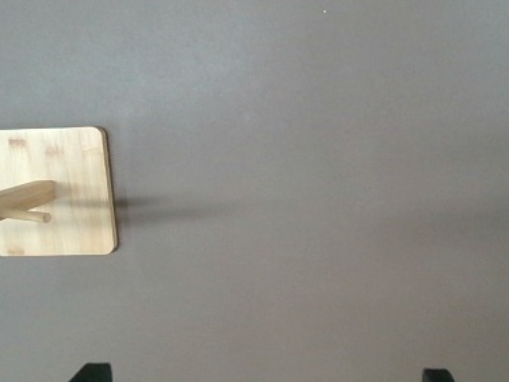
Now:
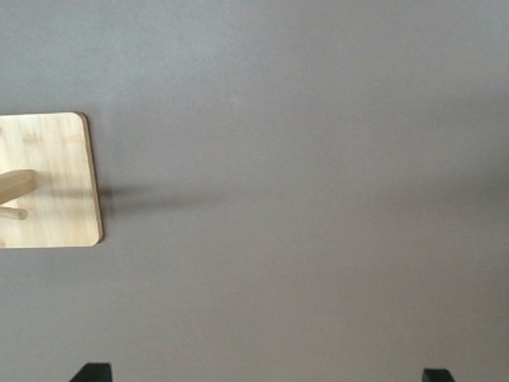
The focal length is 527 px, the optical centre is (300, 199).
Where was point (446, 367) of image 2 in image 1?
on the gripper
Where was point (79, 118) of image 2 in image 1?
[98, 132]
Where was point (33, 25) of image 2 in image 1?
[58, 45]
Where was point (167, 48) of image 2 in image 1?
[183, 67]
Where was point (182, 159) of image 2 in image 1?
[194, 171]
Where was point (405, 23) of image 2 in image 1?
[407, 46]
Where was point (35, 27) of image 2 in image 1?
[61, 47]
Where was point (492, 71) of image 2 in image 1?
[489, 90]
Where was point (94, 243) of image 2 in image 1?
[108, 251]
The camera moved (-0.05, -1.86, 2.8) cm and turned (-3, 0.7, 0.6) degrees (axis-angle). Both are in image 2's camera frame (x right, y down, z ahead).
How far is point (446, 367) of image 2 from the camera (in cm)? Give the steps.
In image 1: it moves with the camera, so can't triangulate
Depth: about 65.3 cm
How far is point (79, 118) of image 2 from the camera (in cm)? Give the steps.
In image 1: (98, 132)
Lens distortion: small
Corrected for the turn = (98, 132) rotated by (3, -0.7, -0.6) degrees = (88, 106)
Shift in y = 106 - 118 = -12 px
Pixels from centre = 106 - 199 = -93 px
Depth = (focal length * move down - pixels from centre * move ahead) / shift = (527 * (-1.86) - (-93) * 2.8) / (-12) = (-980.22 - (-260.4)) / (-12) = -719.82 / (-12) = 60.0 cm
